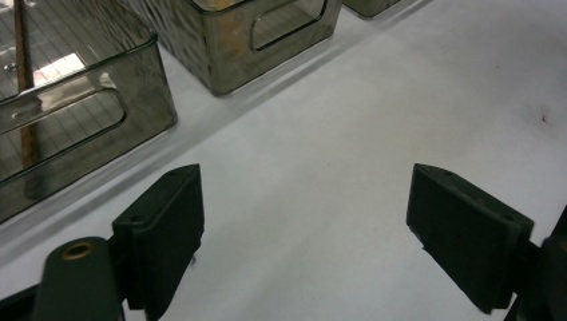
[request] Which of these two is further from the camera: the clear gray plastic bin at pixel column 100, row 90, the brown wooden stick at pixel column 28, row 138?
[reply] The brown wooden stick.
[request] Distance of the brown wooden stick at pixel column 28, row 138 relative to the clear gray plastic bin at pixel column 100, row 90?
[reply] Roughly 8.7 centimetres.
